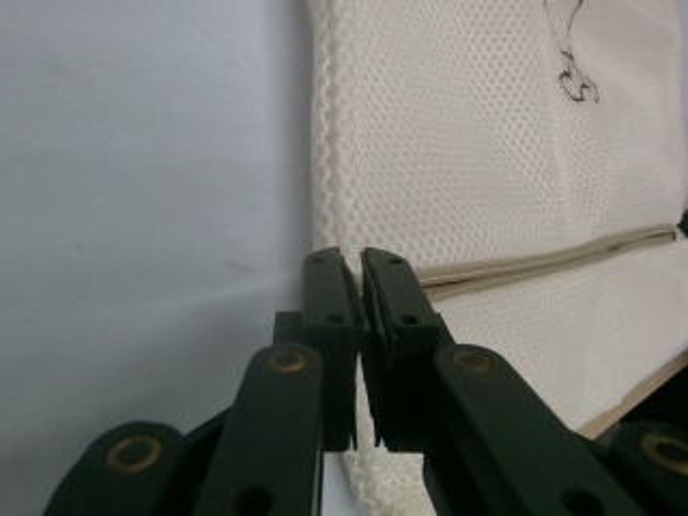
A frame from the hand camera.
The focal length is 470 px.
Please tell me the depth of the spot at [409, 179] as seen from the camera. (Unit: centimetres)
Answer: Close to 17.5 cm.
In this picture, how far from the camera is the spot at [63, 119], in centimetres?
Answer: About 10.4 cm.
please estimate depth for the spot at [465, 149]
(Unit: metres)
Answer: Its depth is about 0.202 m.
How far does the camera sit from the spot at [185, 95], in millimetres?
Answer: Estimated at 124 mm.
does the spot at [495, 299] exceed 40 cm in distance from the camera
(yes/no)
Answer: no
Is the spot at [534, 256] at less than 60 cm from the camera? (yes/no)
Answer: yes
